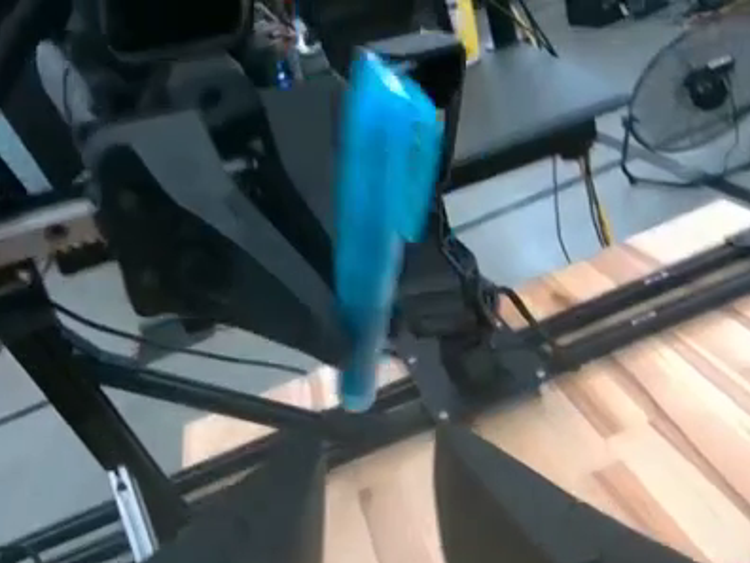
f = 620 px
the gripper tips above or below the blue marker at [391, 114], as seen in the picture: Below.
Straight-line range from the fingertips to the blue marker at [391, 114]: 0.058 meters.
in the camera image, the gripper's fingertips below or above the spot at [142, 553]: Above.
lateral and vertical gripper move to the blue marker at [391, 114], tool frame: Right 0.001 meters, up 0.056 meters.
